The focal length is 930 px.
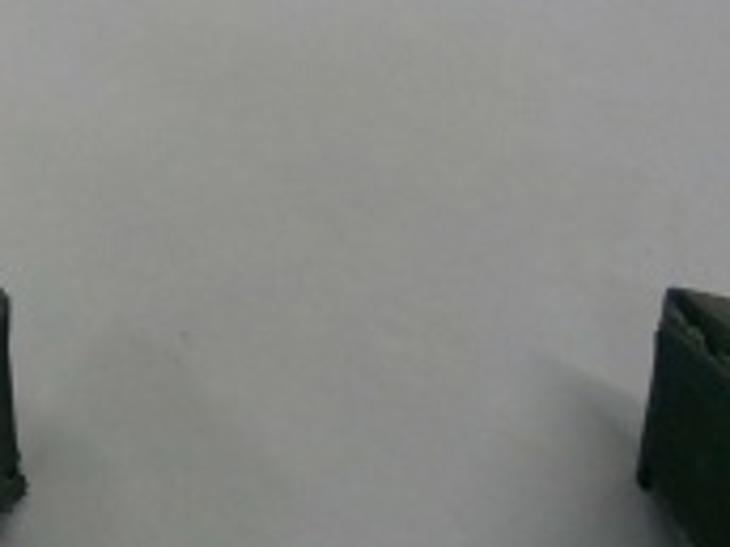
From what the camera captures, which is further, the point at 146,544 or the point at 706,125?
the point at 706,125

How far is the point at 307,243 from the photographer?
0.436ft

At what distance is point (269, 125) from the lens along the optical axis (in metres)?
0.141

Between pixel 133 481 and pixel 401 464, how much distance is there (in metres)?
0.034

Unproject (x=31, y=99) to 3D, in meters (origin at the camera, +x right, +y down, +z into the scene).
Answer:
(-0.051, -0.027, 0.138)

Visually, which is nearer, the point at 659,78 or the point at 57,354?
the point at 57,354

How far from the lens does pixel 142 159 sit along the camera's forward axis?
135 millimetres

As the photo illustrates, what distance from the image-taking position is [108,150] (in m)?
0.135

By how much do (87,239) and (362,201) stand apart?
0.041 meters

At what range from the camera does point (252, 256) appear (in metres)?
0.131

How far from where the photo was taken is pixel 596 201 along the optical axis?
0.142 meters

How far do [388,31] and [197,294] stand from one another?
0.056 metres

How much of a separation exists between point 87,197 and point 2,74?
0.027 m

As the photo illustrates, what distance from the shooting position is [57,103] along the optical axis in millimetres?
138

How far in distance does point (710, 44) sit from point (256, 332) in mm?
90

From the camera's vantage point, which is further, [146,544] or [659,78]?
[659,78]

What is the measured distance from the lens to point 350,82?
147 millimetres

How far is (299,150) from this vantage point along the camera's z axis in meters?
0.140

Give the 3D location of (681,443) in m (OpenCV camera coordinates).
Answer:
(0.031, 0.017, 0.096)

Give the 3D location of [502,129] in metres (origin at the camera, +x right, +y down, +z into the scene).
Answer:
(0.021, -0.022, 0.146)

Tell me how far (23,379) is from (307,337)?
39 mm
